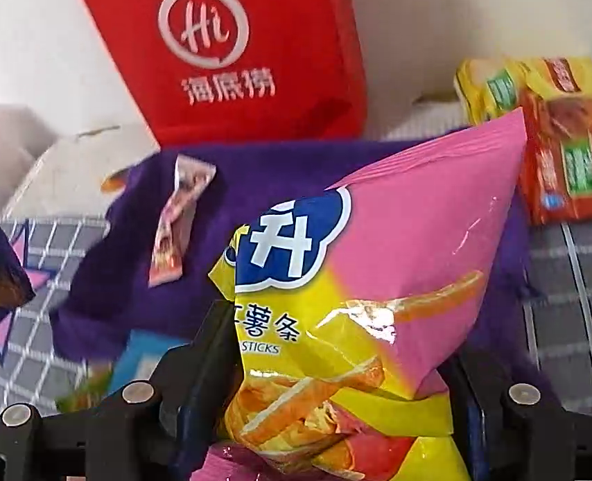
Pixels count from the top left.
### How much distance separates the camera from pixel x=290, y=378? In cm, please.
8.4

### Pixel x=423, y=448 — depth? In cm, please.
7.9

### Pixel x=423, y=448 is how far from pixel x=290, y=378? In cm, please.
3.2

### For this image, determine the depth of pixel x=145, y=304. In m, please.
0.345

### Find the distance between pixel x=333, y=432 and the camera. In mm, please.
82

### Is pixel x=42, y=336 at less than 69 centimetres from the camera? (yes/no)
Yes

